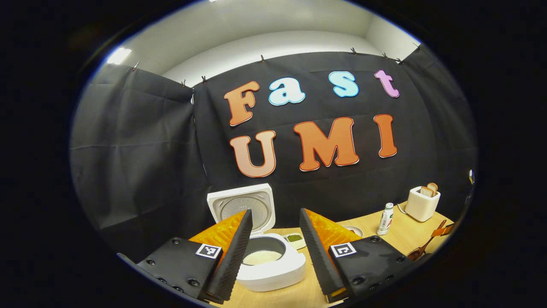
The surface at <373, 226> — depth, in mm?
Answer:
I'd say 546 mm.
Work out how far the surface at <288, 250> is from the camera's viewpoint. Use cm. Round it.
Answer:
Estimated at 37 cm.
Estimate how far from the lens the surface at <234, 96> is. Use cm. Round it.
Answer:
Roughly 90 cm from the viewpoint.
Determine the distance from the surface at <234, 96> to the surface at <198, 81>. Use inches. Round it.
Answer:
The distance is about 24 in.
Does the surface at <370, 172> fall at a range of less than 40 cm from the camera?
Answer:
no
